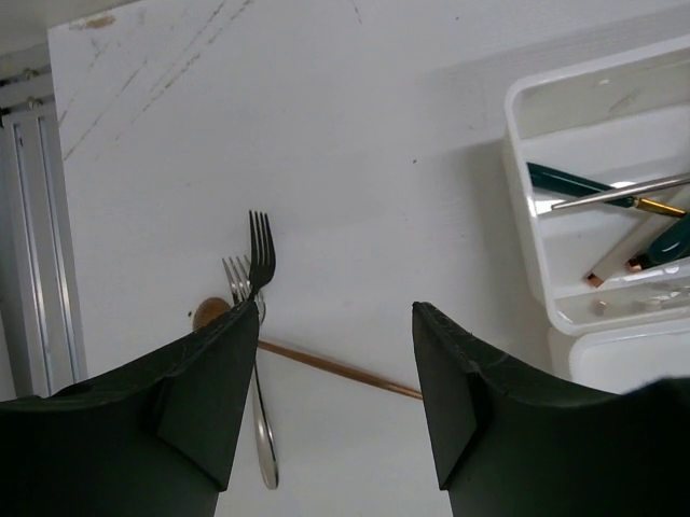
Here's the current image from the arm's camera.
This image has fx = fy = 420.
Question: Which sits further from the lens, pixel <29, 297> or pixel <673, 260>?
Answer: pixel <29, 297>

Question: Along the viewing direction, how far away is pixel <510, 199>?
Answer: 31.5 cm

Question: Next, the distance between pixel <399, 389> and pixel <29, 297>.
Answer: 37.0 cm

